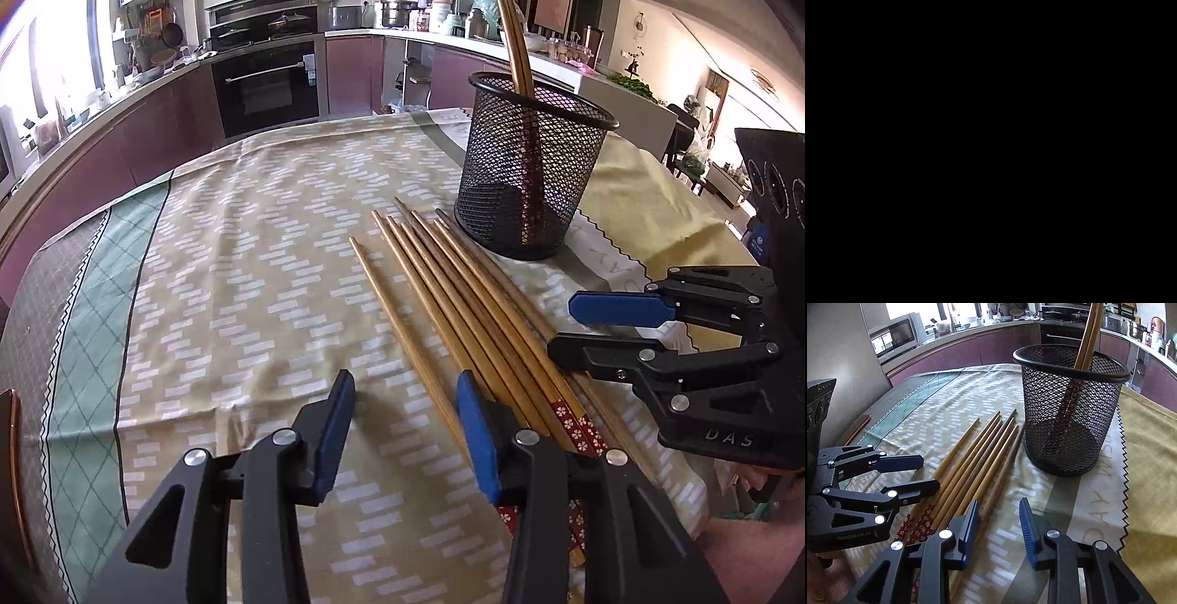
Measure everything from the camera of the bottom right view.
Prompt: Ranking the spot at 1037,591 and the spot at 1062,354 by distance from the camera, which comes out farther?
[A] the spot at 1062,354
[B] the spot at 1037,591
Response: A

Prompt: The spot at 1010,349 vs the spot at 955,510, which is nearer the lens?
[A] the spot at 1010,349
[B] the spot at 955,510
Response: B

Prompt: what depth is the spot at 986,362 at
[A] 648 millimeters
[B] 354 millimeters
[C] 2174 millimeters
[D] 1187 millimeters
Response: D

